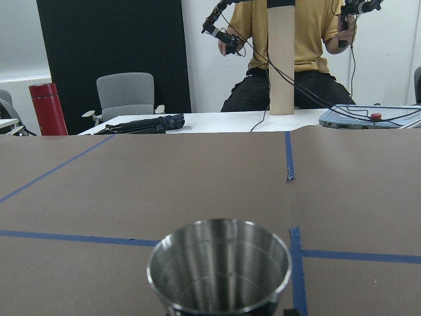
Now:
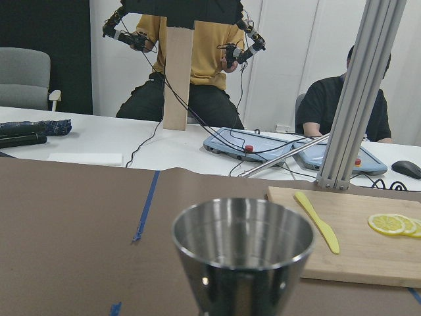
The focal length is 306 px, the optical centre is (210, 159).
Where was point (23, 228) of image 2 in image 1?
[173, 176]
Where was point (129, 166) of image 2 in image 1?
hidden
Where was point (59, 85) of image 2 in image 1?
[162, 101]
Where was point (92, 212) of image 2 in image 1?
[234, 163]
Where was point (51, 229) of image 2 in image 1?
[200, 176]
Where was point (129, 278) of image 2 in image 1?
[297, 208]
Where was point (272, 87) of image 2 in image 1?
[376, 70]
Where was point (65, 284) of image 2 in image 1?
[231, 213]
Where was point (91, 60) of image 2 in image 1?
[187, 74]
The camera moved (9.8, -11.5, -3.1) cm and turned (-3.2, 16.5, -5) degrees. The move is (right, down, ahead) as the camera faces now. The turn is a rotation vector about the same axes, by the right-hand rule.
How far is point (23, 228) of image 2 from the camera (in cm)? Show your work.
Same point in image 1: (173, 176)
Lens distortion: small
With the camera's turn undone = (173, 176) rotated by (3.2, -16.5, 5) degrees = (77, 152)
Parallax in y = 152 - 228 = -76 px
Pixels from centre = 152 - 159 = -7 px
Depth = (focal length * move down - pixels from centre * move ahead) / parallax = (306 * (-11.5) - (-7) * (-3.1)) / (-76) = (-3519 - 21.7) / (-76) = -3540.7 / (-76) = 46.6 cm
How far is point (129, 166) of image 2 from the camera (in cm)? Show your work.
Same point in image 1: hidden, so can't triangulate
Depth ~ 92.8 cm
